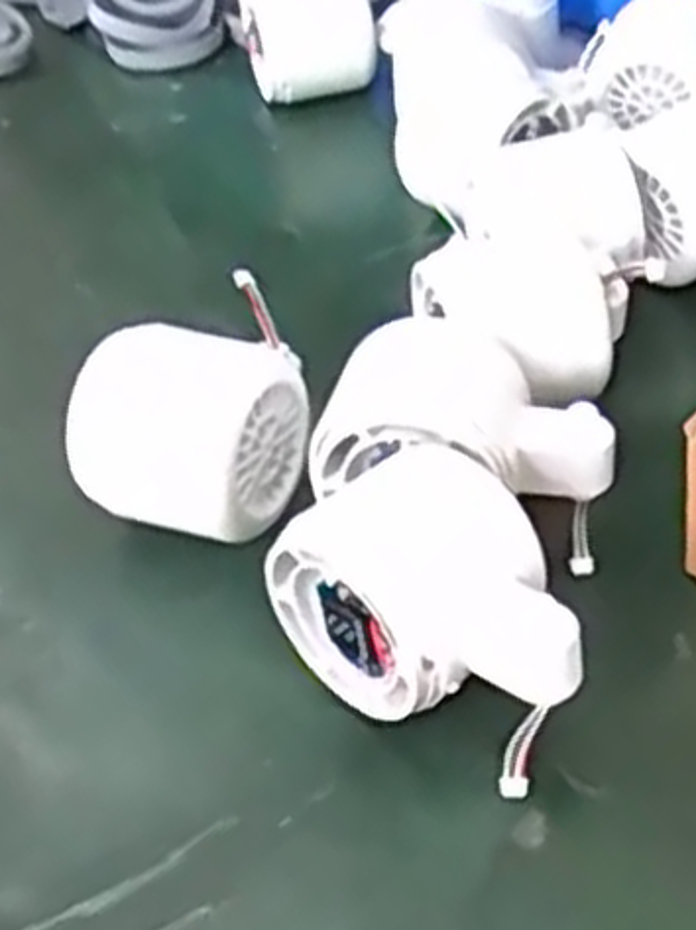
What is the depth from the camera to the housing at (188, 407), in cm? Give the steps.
Edges: (236, 268), (236, 544)
Real size across the view: about 8.3 cm
Size in the image = 544 - 268 = 276 px
Focal length: about 1370 px
Distance = focal length * real size / size in the image = 1370 * 8.3 / 276 = 41.2 cm
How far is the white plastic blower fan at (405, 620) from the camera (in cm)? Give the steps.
Edges: (289, 520), (579, 688)
Real size across the view: about 8.7 cm
Size in the image = sqrt((579 - 289)^2 + (688 - 520)^2) = 335 px
Distance = focal length * real size / size in the image = 1370 * 8.7 / 335 = 35.6 cm
